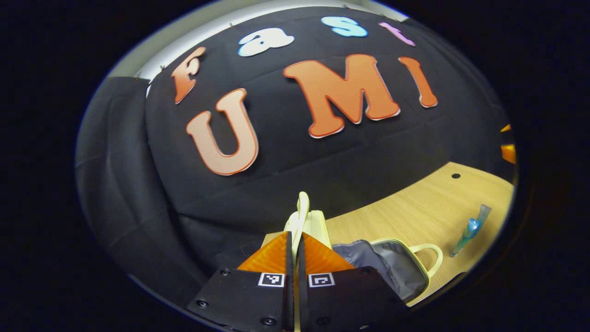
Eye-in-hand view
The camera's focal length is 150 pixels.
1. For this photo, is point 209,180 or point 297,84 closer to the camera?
Point 297,84
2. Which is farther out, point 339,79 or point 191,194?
Point 191,194
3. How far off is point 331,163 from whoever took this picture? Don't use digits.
Fifty-five centimetres
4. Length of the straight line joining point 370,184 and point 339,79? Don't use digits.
Fifty centimetres
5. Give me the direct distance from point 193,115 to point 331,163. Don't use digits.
Sixty-one centimetres
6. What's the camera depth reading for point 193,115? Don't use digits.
Forty-eight centimetres
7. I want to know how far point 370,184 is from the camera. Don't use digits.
Fifty-eight centimetres
